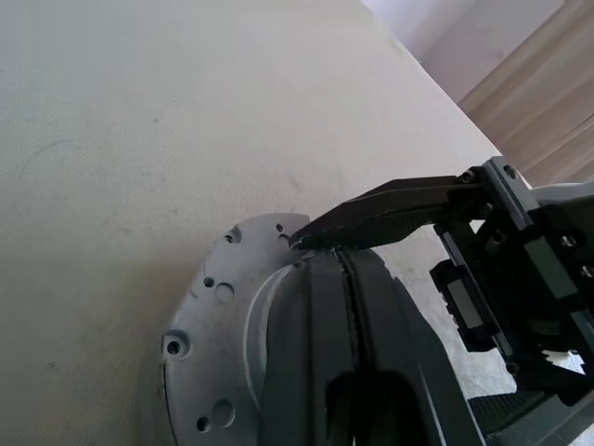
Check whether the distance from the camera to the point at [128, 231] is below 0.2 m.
Yep.
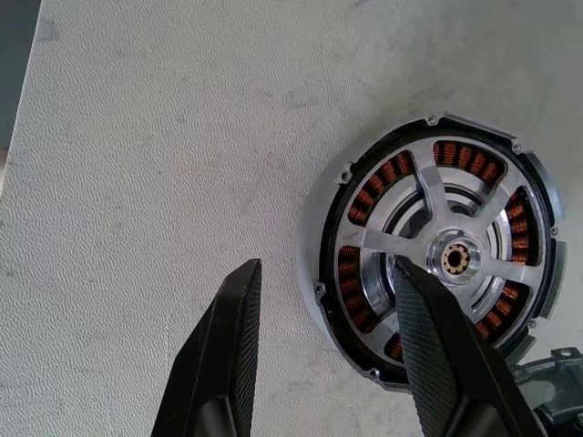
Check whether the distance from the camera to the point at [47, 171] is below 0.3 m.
Yep.
